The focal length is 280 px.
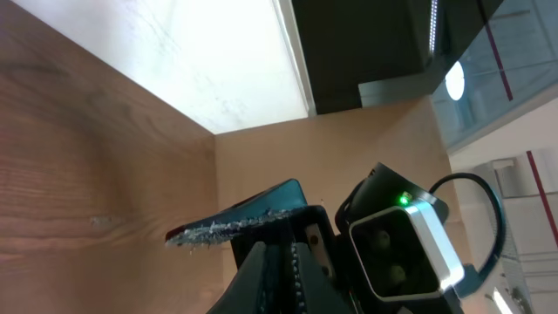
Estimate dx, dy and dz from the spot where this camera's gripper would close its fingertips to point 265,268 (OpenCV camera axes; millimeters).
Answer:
(-3, -3, -18)

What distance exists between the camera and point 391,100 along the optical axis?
3.189 ft

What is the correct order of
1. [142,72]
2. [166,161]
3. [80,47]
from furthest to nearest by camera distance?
[166,161] → [142,72] → [80,47]

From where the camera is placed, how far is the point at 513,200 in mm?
2734

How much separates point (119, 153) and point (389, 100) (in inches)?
32.68

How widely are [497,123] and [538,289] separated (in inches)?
83.73

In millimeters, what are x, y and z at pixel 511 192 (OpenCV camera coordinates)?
(2267, 343, 2760)

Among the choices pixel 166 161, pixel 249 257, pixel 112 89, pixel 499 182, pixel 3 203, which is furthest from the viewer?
pixel 499 182

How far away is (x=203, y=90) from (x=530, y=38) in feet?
7.390

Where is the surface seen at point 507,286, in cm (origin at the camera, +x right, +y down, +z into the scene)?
(229.2, 130.4, 283.4)

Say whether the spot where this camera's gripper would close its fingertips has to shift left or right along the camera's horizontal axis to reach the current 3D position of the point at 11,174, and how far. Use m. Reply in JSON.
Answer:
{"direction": "left", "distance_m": 0.348}

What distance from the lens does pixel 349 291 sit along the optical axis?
17.5 cm

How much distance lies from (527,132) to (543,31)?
644 mm

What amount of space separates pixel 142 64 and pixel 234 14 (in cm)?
23.7

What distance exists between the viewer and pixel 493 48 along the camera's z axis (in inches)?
84.65

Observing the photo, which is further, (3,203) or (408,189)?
(3,203)

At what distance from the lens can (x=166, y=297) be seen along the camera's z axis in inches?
25.26

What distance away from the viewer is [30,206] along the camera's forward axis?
1.249 feet

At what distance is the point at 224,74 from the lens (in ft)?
2.150

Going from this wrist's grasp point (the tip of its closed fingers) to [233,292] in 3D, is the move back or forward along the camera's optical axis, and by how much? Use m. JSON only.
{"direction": "back", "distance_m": 0.034}

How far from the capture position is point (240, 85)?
72.3cm

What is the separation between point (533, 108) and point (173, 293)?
1575 millimetres

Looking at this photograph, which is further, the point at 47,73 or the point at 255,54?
the point at 255,54

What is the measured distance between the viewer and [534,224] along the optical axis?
2.633m

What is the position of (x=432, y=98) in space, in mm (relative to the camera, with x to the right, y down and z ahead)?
(505, -198, 938)

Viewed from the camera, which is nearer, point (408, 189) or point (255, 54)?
point (408, 189)

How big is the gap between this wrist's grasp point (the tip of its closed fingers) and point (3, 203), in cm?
43.0
